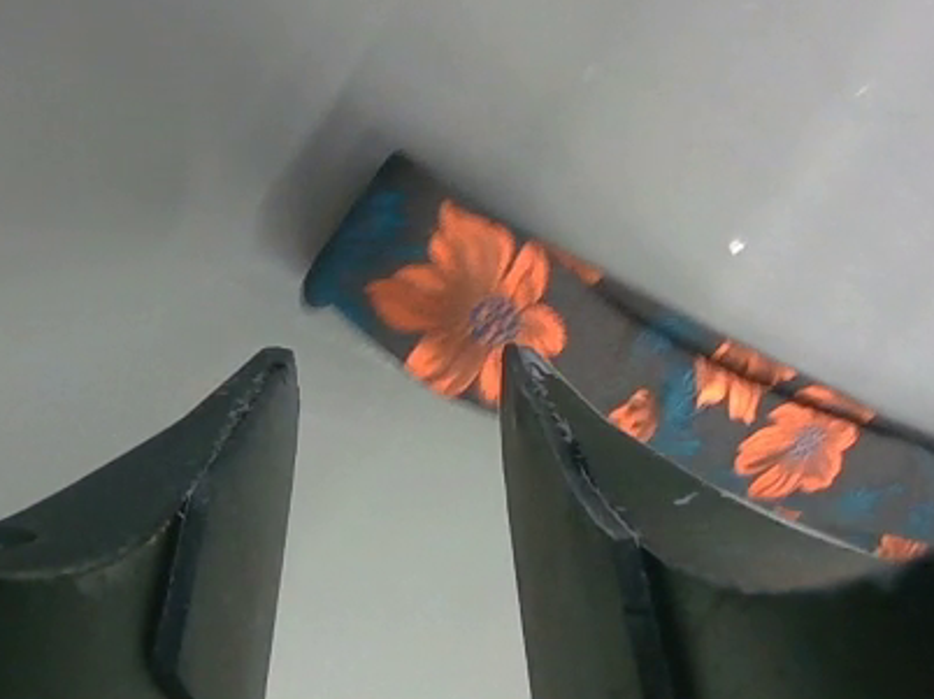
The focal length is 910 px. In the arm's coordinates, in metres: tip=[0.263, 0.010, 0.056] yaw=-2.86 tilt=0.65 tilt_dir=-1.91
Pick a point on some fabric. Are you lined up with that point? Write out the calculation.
Fabric: at (447, 284)
Spot straight below the gripper: (326, 295)
Error right in the image ≈ 0.021 m
Error up in the image ≈ 0.002 m
Image right, in the arm's axes = (cos(yaw), sin(yaw)) = (cos(-2.86), sin(-2.86)) = (-0.961, -0.278)
Image up, in the arm's axes = (-sin(yaw), cos(yaw)) = (0.278, -0.961)
Move = error right × image right + error up × image up = 0.021 × (-0.961, -0.278) + 0.002 × (0.278, -0.961) = (-0.020, -0.008) m
New position = tip + move = (0.263, 0.010) + (-0.020, -0.008) = (0.243, 0.002) m
Distance to move = √((-0.020)² + (-0.008)²) = 0.022 m
Lined up (within 0.02 m)? 0.022 ≥ 0.02, so no
